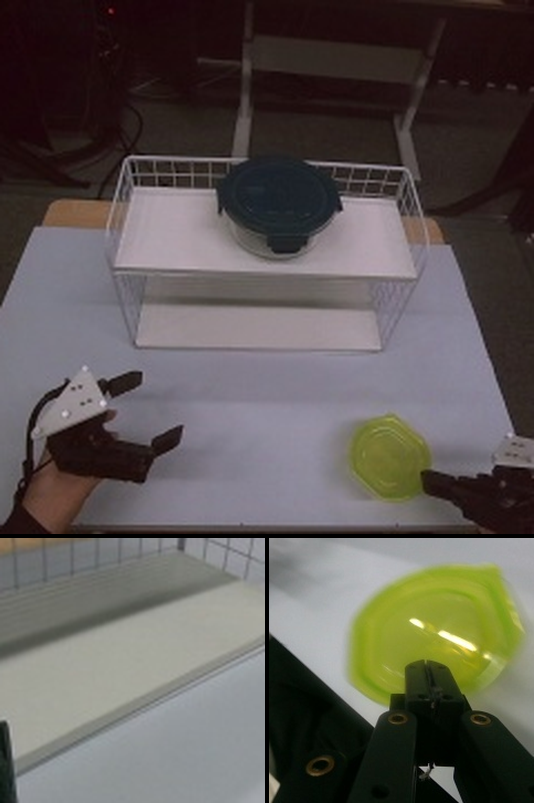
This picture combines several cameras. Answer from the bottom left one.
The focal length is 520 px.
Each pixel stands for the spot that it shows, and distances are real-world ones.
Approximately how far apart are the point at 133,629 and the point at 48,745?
0.13m

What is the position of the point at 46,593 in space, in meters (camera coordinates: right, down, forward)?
(-0.063, -0.056, 0.409)

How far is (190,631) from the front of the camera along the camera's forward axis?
14.96 inches

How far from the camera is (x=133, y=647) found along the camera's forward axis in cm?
35.4

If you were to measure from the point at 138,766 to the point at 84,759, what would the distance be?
29 mm

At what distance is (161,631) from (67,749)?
0.13 m

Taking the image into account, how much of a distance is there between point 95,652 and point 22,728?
0.09 metres

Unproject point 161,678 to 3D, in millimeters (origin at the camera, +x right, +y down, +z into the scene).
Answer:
(19, 6, 326)

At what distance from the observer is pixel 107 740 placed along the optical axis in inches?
11.55

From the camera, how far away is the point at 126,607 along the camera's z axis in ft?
1.32

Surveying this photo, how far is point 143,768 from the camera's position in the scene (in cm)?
27.5

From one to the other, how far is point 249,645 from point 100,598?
121 mm

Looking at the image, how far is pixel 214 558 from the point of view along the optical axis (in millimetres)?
554

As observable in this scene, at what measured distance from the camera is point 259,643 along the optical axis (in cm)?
38.8

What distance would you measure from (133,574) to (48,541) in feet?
0.40

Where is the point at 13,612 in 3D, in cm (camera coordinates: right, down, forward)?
(-8.1, -3.9, 38.1)

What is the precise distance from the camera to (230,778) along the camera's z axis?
0.892 ft

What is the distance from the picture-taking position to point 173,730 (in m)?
0.30
